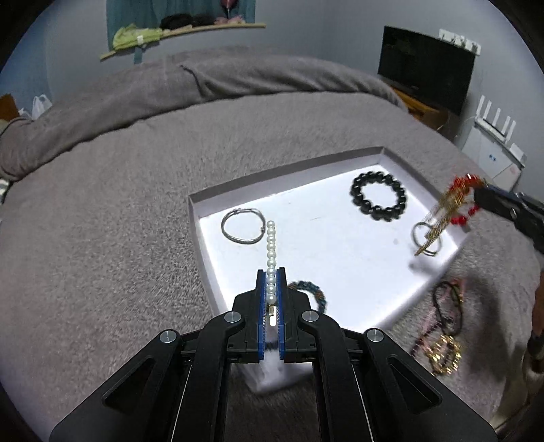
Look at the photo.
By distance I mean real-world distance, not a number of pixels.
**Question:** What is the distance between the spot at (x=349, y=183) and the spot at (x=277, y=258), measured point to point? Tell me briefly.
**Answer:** Looks like 152 mm.

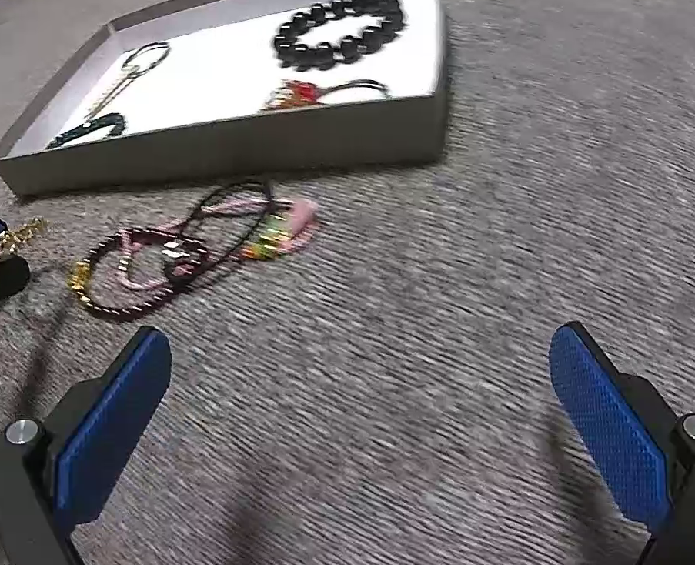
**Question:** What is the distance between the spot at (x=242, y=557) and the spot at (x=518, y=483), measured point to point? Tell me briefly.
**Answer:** Looks like 95 mm.

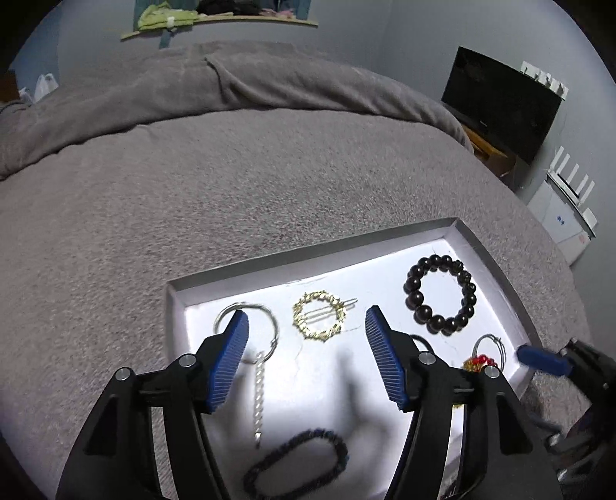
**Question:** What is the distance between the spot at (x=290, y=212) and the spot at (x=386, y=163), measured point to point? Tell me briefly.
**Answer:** Looks like 212 mm.

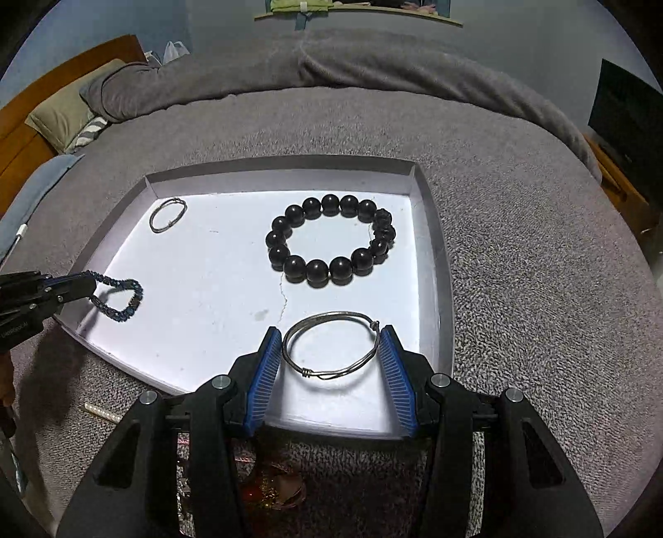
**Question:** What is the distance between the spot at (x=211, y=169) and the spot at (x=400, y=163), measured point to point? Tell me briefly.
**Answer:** Looks like 175 mm.

